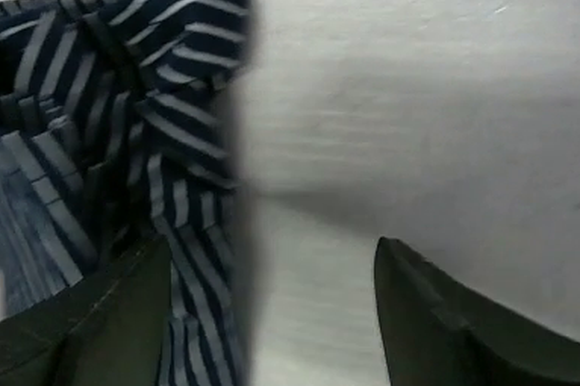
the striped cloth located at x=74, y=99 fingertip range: 5.7 cm
